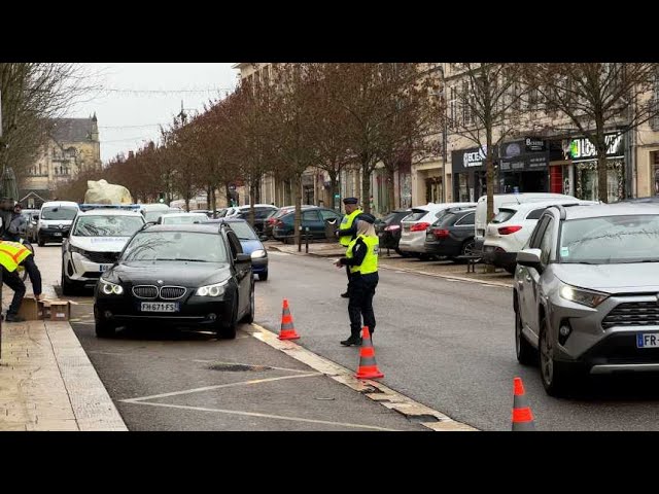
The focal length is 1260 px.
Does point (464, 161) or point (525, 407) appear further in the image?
point (464, 161)

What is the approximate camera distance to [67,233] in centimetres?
2484

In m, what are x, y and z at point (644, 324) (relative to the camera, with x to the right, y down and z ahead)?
(2.53, 0.63, 10.14)

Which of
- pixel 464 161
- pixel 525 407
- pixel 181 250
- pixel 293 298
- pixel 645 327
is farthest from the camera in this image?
pixel 464 161

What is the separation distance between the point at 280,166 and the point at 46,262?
27451mm

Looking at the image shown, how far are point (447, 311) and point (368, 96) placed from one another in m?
24.0

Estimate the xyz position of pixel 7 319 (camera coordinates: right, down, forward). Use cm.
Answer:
(-446, 101, 1744)

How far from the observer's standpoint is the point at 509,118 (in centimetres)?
4559

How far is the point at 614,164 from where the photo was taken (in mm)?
43000

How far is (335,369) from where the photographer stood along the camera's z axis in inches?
514

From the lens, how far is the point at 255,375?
12617 millimetres

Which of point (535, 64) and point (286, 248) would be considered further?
point (286, 248)

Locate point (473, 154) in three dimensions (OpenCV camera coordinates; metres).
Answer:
(6.22, -3.99, 54.50)

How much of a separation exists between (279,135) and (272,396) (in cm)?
4243

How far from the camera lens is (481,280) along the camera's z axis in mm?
26984

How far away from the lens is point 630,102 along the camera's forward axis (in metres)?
31.4

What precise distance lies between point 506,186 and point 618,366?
41.5 m

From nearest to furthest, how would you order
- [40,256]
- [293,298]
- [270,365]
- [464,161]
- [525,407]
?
[525,407] < [270,365] < [293,298] < [40,256] < [464,161]

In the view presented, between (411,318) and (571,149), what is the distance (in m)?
28.7

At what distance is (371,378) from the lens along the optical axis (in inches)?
484

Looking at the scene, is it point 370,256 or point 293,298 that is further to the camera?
point 293,298

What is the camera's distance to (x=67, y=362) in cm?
1279

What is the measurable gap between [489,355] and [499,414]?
3.87 meters
